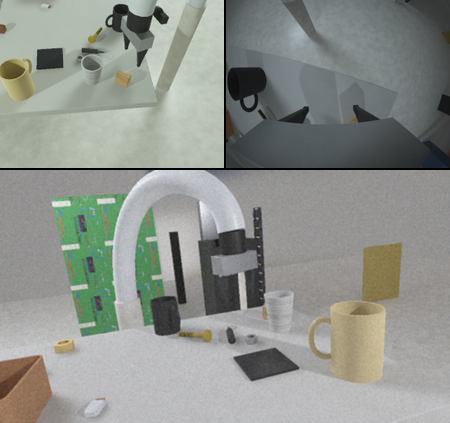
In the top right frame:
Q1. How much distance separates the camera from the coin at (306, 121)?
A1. 202 mm.

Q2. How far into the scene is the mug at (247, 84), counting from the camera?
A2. 120 mm.

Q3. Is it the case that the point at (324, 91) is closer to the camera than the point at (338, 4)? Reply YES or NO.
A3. YES.

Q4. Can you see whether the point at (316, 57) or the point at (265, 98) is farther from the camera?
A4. The point at (316, 57).

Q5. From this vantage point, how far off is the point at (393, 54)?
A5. 828 mm.

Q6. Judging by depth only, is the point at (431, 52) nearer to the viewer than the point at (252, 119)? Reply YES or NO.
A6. NO.

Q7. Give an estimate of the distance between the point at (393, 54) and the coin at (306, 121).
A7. 1000 mm.

